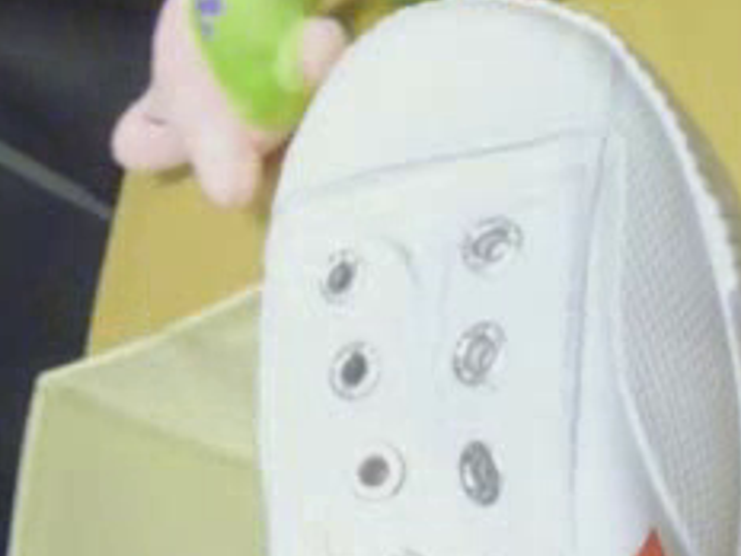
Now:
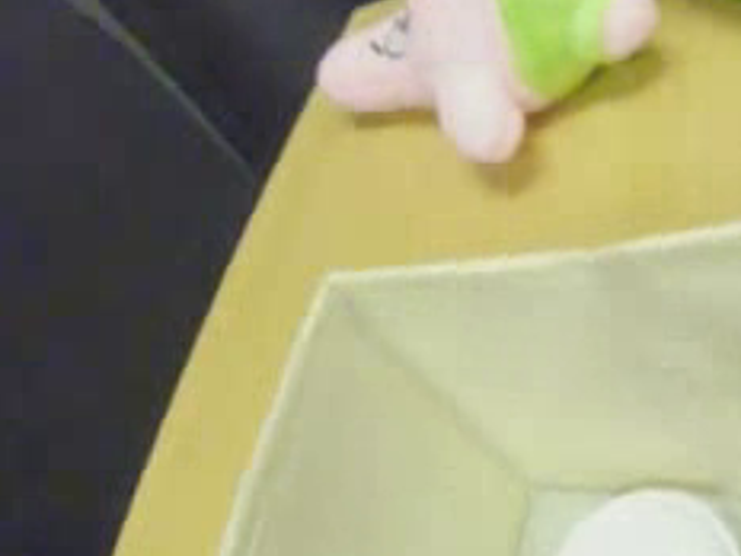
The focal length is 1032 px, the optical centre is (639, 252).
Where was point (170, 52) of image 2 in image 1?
[27, 142]
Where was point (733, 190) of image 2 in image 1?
hidden
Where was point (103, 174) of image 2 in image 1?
out of view
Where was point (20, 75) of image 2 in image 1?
out of view
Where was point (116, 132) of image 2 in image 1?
out of view
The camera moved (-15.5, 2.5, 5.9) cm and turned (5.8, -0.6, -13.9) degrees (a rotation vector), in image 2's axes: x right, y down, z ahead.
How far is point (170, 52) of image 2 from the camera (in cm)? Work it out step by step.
Match in image 1: (27, 142)
Lens distortion: too large to triangulate
Depth ≈ 97.1 cm
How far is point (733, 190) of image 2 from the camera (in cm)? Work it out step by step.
Match in image 1: hidden, so can't triangulate
Depth ≈ 53.2 cm
